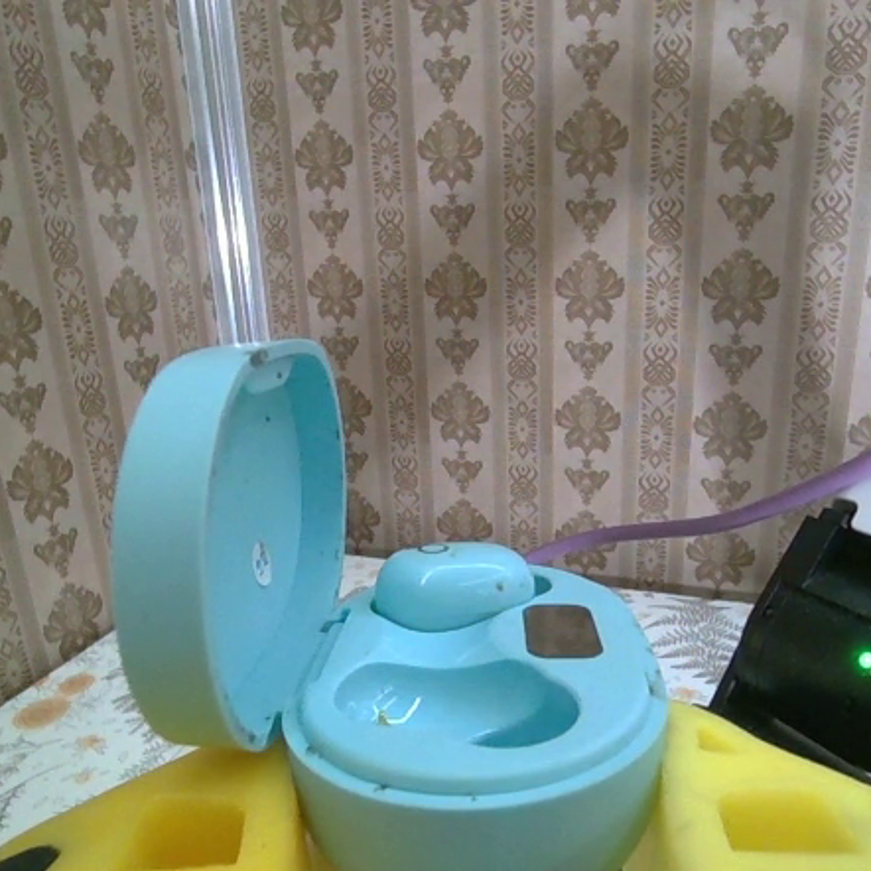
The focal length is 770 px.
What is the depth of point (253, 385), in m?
0.077
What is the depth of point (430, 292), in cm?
81.3
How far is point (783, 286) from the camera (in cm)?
69.9
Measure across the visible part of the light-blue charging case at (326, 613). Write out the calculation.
Physical size ≈ 5.8 cm
Edges: (127, 446), (624, 862)
Apparent size = sqrt((624 - 127)^2 + (862 - 446)^2) = 648 px
